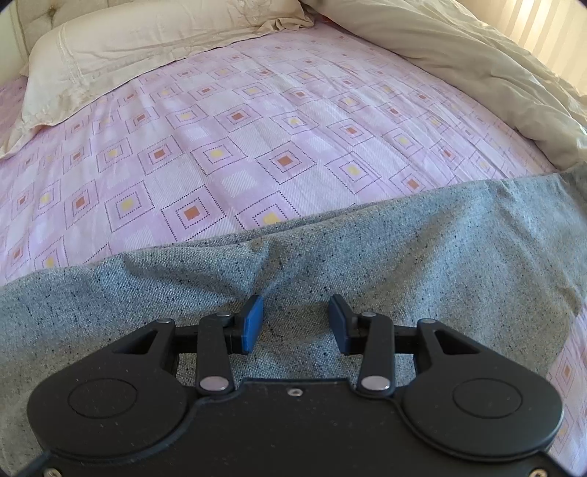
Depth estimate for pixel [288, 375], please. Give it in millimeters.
Roughly 121 millimeters
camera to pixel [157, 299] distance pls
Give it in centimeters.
Roughly 12.9 centimeters
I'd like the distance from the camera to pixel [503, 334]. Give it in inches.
Roughly 5.4 inches
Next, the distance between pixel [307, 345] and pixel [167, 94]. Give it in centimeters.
Roughly 30.5 centimeters
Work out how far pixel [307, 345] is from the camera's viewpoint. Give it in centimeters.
Roughly 12.9 centimeters
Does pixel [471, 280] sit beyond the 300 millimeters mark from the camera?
Nope
